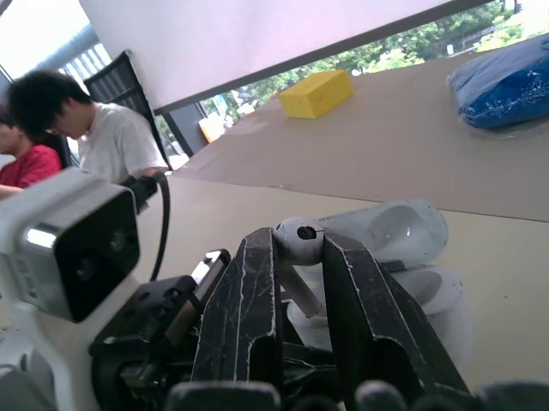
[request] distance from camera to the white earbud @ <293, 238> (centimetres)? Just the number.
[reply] 9.4
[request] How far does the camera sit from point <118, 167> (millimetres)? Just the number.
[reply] 1134
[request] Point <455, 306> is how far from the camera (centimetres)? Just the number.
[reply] 9.1
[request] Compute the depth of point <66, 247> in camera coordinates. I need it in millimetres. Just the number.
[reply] 106
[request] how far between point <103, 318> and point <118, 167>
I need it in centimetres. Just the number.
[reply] 111.1
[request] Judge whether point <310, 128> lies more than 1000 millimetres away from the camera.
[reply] No.
